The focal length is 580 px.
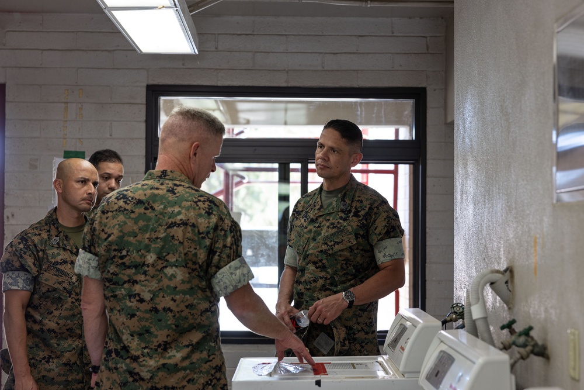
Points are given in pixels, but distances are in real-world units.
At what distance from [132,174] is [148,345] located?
266 cm

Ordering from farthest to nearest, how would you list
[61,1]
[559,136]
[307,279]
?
[61,1]
[307,279]
[559,136]

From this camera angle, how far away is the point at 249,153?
422cm

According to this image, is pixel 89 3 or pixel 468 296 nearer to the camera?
pixel 468 296

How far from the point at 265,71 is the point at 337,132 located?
1781mm

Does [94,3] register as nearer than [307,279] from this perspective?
No

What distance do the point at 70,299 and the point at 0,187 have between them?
84.8 inches

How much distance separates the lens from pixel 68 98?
4.18 metres

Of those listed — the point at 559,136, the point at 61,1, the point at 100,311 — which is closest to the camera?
the point at 559,136

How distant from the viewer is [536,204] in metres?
1.56

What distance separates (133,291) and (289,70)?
283 cm

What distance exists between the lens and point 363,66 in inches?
165

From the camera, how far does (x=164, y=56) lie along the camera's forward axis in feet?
13.7

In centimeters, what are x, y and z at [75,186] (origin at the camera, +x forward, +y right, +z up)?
(259, -97, 4)

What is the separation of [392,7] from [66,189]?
2.53 m

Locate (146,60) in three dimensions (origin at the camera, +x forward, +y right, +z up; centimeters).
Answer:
(418, -105, 97)

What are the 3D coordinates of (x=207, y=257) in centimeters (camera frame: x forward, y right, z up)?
(168, -24, -18)

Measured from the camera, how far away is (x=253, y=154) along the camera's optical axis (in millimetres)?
4227

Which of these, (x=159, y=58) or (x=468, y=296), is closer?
(x=468, y=296)

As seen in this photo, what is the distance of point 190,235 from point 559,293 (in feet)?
3.24

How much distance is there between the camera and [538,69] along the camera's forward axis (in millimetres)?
1567

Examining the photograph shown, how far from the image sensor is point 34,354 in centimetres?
241

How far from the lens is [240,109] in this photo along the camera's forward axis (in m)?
4.27
